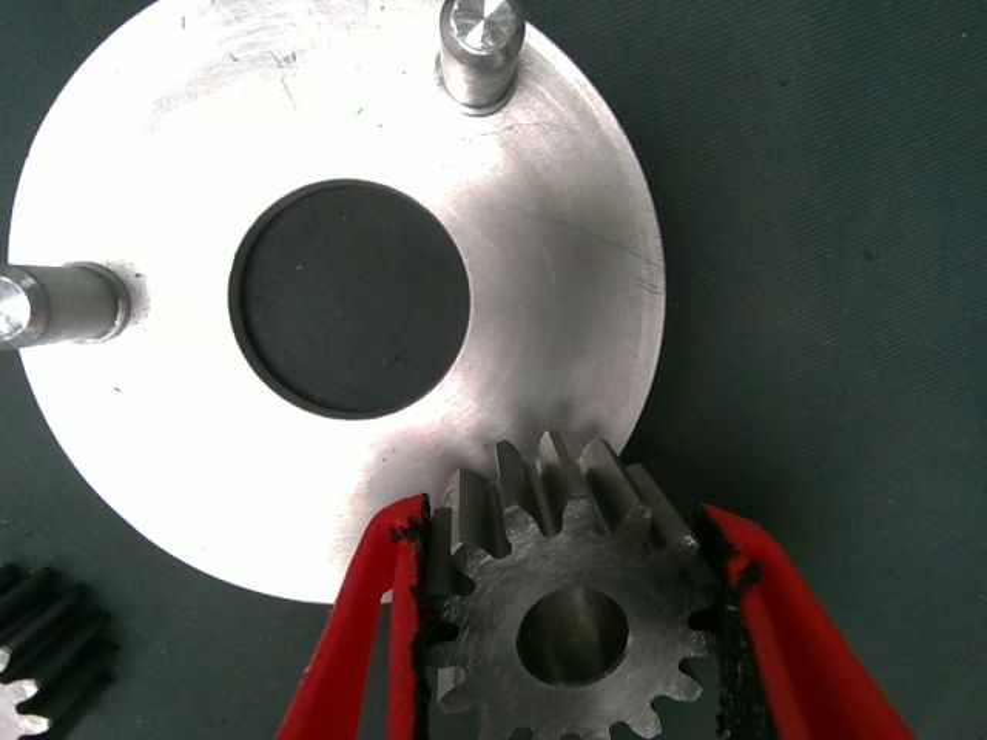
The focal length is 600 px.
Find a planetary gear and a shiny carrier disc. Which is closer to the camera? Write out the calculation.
Planetary gear: at (572, 617), depth ≈ 8.5 cm
Shiny carrier disc: at (201, 139), depth ≈ 11.5 cm
Comparison: 8.5 < 11.5
Closer to the camera: planetary gear
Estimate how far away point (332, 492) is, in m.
0.129
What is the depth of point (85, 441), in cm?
12.2
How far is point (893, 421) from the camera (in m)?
0.146
